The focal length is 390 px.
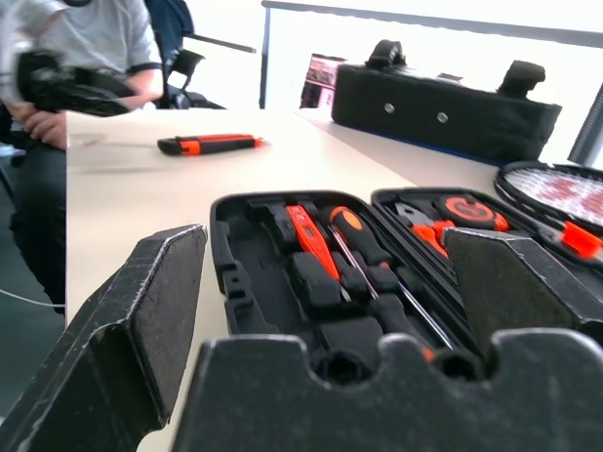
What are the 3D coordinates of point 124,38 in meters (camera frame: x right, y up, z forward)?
(-0.508, 0.538, 1.094)

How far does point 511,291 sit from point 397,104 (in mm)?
577

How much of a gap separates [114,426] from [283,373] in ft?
0.113

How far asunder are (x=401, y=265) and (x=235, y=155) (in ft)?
1.017

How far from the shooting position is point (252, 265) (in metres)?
0.282

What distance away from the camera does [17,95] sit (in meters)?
0.426

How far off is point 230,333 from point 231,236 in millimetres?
117

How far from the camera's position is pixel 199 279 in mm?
97

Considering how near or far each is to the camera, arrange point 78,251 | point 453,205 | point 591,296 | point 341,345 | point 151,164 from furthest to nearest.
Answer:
point 151,164 → point 453,205 → point 78,251 → point 341,345 → point 591,296

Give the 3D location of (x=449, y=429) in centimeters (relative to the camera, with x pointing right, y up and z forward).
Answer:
(1.5, -2.0, 3.8)

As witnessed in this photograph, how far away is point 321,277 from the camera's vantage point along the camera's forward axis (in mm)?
258

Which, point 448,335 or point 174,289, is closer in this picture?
point 174,289

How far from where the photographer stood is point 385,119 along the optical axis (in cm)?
61.9

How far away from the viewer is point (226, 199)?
323 millimetres

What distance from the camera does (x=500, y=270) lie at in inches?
3.01

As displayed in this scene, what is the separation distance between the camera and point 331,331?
22.1cm

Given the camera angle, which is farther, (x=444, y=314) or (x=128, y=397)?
(x=444, y=314)

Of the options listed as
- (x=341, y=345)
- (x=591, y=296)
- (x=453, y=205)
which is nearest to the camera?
(x=591, y=296)

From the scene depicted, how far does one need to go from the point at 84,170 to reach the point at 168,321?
414 mm

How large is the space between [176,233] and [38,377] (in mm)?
39

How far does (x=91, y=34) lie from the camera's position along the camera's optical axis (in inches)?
40.94

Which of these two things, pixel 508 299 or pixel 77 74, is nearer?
pixel 508 299

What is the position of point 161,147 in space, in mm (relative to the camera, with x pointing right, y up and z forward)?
(-175, 98, 480)
